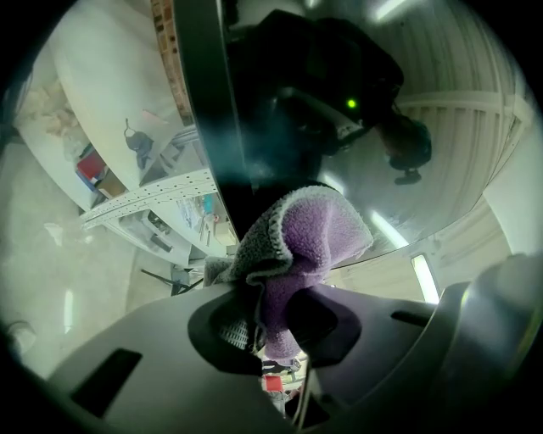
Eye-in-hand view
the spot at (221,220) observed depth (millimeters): 1152
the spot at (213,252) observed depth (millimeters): 1049
